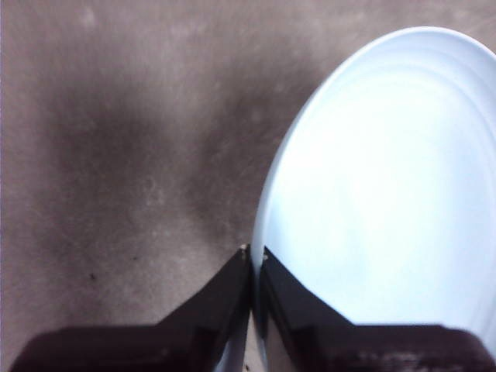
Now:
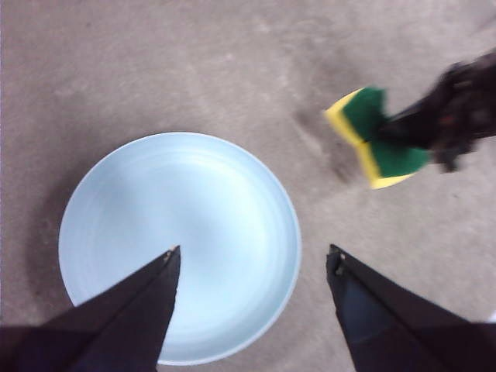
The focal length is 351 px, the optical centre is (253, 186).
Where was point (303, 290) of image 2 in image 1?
hidden
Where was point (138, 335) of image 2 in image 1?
on the gripper
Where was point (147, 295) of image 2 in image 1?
on the gripper
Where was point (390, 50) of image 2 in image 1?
out of view
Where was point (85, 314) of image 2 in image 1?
on the gripper
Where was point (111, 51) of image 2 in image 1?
out of view
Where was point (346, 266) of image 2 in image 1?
on the gripper
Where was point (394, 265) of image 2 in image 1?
out of view
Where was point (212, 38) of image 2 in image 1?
out of view
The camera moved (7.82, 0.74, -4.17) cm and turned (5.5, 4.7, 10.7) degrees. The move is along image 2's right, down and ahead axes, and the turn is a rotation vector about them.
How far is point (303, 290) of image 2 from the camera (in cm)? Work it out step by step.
Match in image 1: hidden, so can't triangulate
Estimated depth ≈ 34.0 cm
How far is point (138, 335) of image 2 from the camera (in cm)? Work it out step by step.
Match in image 1: it moves with the camera, so can't triangulate
Estimated depth ≈ 9.4 cm
